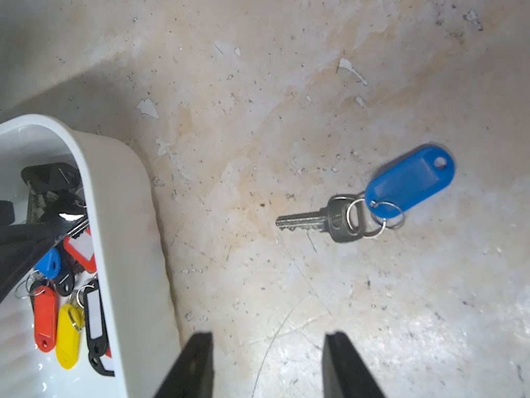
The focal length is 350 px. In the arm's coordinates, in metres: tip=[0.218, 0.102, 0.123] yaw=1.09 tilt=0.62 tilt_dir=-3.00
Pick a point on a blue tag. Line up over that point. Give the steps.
Blue tag: at (421, 176)
Where the gripper would land: (333, 255)
Gap right in the image ≈ 0.046 m
Gap up in the image ≈ 0.043 m
Image right, in the arm's axes = (cos(yaw), sin(yaw)) = (cos(1.09), sin(1.09)) = (0.462, 0.887)
Image up, in the arm's axes = (-sin(yaw), cos(yaw)) = (-0.887, 0.462)
Move = gap right × image right + gap up × image up = 0.046 × (0.462, 0.887) + 0.043 × (-0.887, 0.462) = (-0.017, 0.061) m
New position = tip + move = (0.218, 0.102) + (-0.017, 0.061) = (0.201, 0.163) m
Length of the move = √((-0.017)² + 0.061²) = 0.063 m
Lined up to begin with (within 0.02 m)? 0.063 ≥ 0.02, so no
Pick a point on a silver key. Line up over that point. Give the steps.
Silver key: at (327, 219)
Where the gripper would land: (333, 255)
Gap right in the image ≈ -0.003 m
Gap up in the image ≈ 0.020 m
Image right, in the arm's axes = (cos(yaw), sin(yaw)) = (cos(1.09), sin(1.09)) = (0.462, 0.887)
Image up, in the arm's axes = (-sin(yaw), cos(yaw)) = (-0.887, 0.462)
Move = gap right × image right + gap up × image up = -0.003 × (0.462, 0.887) + 0.020 × (-0.887, 0.462) = (-0.019, 0.007) m
New position = tip + move = (0.218, 0.102) + (-0.019, 0.007) = (0.199, 0.109) m
Length of the move = √((-0.019)² + 0.007²) = 0.02025 m
Lined up to begin with (within 0.02 m)? 0.02025 ≥ 0.02, so no
